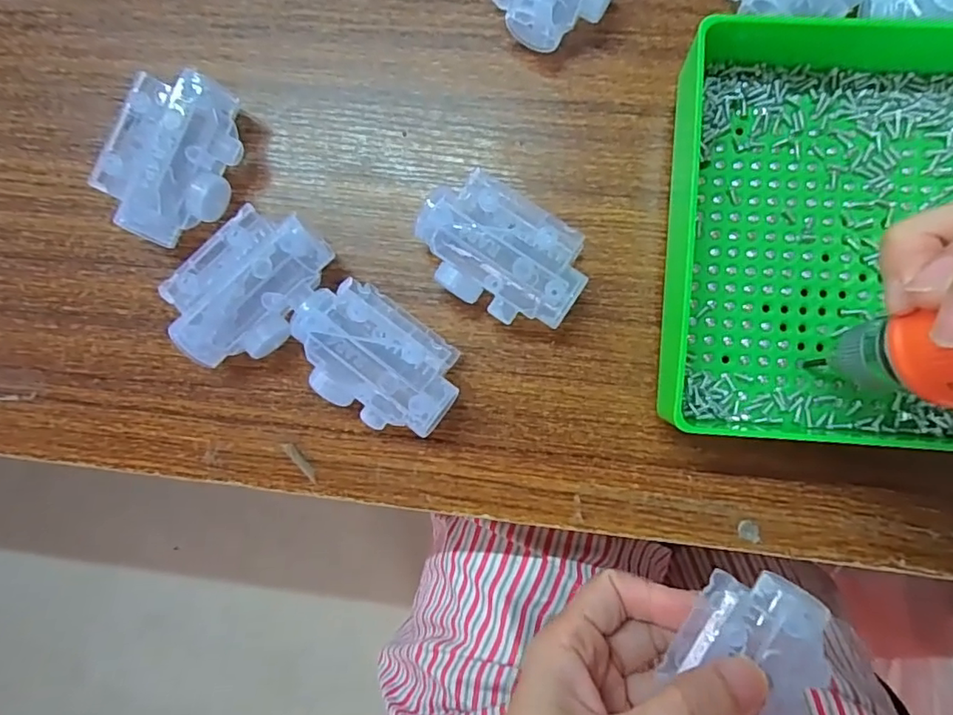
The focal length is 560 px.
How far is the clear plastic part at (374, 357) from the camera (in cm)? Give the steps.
Endpoints: (298, 306), (444, 415)
Real size ≈ 7.4 cm
Size in the image = √((444 − 298)² + (415 − 306)²) = 182 px
Depth = focal length × real size ÷ size in the image = 560 × 7.4 ÷ 182 = 22.8 cm
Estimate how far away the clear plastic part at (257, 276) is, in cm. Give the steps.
Endpoints: (182, 352), (309, 231)
Real size ≈ 7.3 cm
Size in the image = √((309 − 182)² + (352 − 231)²) = 175 px
Depth = focal length × real size ÷ size in the image = 560 × 7.3 ÷ 175 = 23.4 cm
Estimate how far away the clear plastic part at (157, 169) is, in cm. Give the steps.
Endpoints: (209, 78), (135, 235)
Real size ≈ 7.3 cm
Size in the image = √((209 − 135)² + (235 − 78)²) = 174 px
Depth = focal length × real size ÷ size in the image = 560 × 7.3 ÷ 174 = 23.5 cm
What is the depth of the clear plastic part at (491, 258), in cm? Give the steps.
Endpoints: (424, 203), (575, 303)
Real size ≈ 7.3 cm
Size in the image = √((575 − 424)² + (303 − 203)²) = 181 px
Depth = focal length × real size ÷ size in the image = 560 × 7.3 ÷ 181 = 22.6 cm
